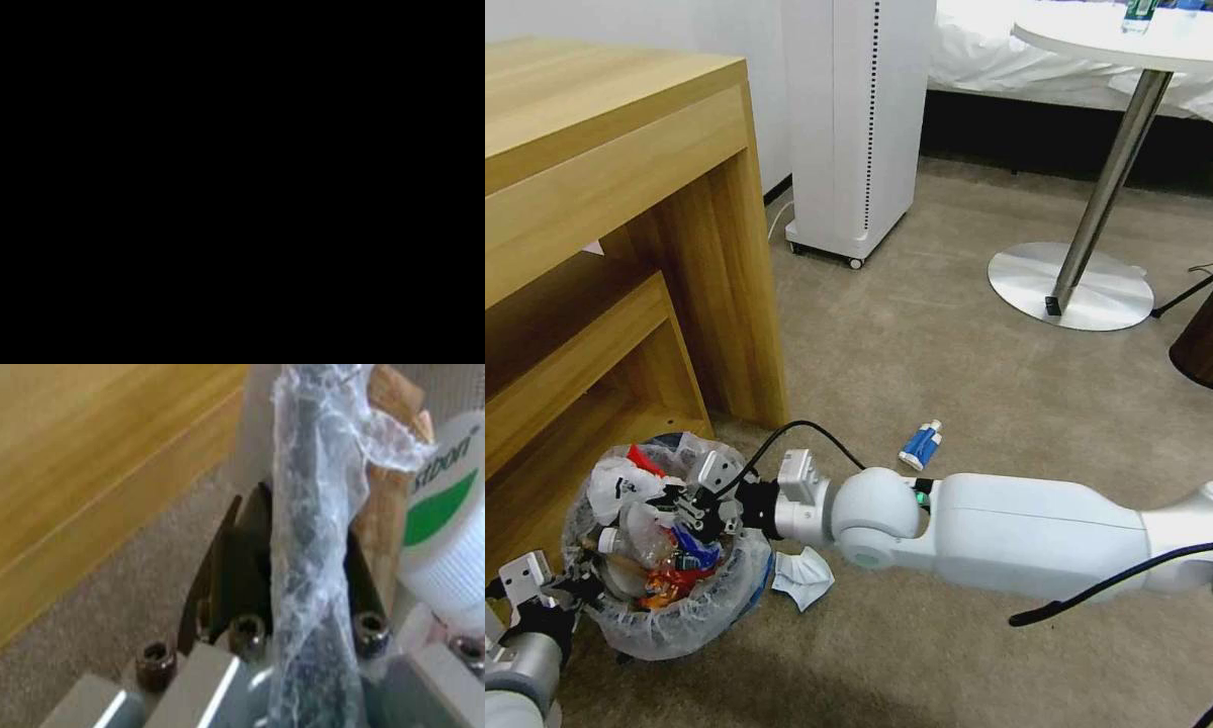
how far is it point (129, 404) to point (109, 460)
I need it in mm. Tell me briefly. It's about 44 millimeters.
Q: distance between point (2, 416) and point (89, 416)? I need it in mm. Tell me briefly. Best guess: 60 millimeters.
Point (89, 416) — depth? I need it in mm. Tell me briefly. Roughly 341 millimeters from the viewpoint.
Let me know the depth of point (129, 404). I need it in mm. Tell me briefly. Depth: 356 millimeters.
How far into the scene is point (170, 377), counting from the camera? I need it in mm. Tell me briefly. 377 millimeters, roughly.
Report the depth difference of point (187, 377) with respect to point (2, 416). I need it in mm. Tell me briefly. Point (187, 377) is farther by 64 millimeters.
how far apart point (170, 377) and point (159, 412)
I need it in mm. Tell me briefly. I'd say 30 millimeters.
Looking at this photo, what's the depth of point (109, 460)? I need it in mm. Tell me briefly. I'd estimate 333 millimeters.
